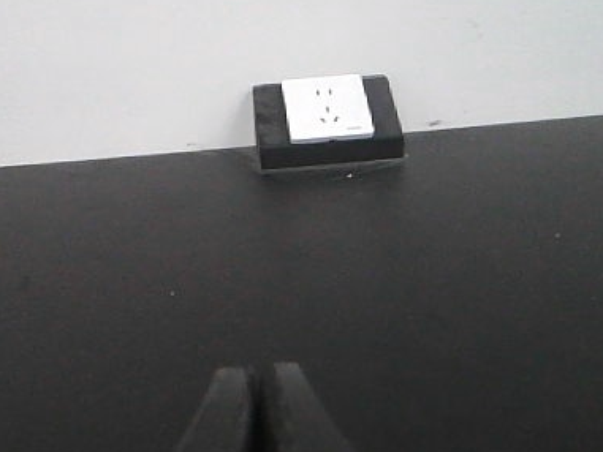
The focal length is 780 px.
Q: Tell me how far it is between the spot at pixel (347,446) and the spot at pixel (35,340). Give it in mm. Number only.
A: 431
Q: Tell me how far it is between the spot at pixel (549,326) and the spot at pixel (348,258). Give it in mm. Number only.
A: 156
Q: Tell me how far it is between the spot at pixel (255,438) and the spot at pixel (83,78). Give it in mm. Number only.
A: 763
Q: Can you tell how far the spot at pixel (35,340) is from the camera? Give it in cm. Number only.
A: 48.2
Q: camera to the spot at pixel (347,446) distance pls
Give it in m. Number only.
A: 0.090
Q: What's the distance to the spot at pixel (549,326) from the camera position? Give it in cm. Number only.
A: 47.6
